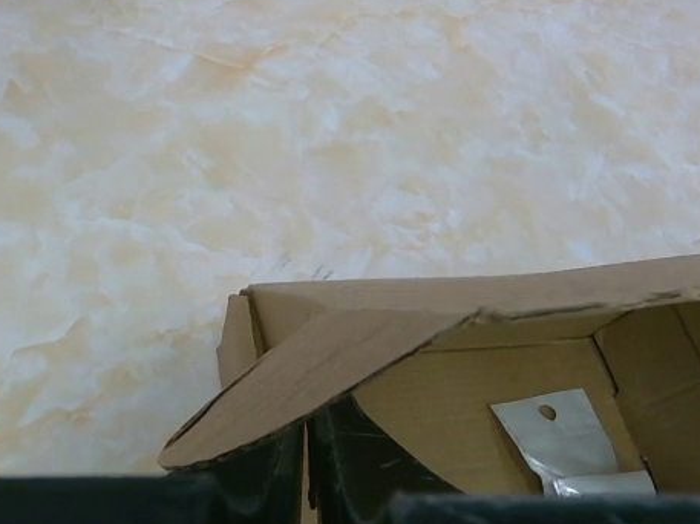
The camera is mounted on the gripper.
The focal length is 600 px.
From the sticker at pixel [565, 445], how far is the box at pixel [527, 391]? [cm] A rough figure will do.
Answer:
3 cm
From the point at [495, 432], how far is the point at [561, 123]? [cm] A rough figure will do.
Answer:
21 cm
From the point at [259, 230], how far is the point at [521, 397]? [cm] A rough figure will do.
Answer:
13 cm
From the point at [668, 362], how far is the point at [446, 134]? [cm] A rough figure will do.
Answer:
16 cm
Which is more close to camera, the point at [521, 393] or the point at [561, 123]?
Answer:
the point at [521, 393]
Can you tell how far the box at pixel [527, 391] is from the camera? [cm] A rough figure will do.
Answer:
26 cm
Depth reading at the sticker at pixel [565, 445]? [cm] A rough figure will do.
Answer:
25 cm
